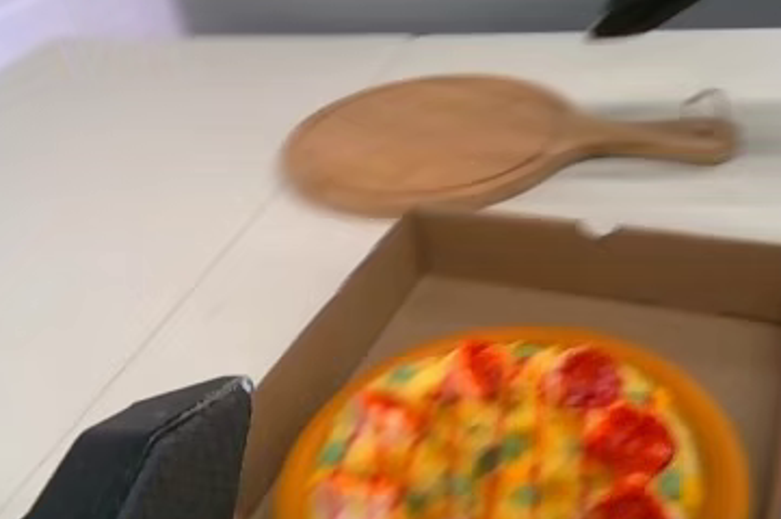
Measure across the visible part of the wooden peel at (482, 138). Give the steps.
Real span ~ 23.7 cm
Edges: (283, 159), (651, 121)
Apparent span = sqrt((651 - 283)**2 + (159 - 121)**2) = 370 px
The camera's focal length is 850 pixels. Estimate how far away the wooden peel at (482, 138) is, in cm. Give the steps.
Distance = focal length * real span / apparent span = 850 * 23.7 / 370 = 54.4 cm
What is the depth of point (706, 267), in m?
0.38
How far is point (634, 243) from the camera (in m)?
0.38
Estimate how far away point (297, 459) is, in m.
0.31
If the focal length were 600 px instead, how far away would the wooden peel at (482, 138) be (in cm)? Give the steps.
Distance = focal length * real span / apparent span = 600 * 23.7 / 370 = 38.4 cm
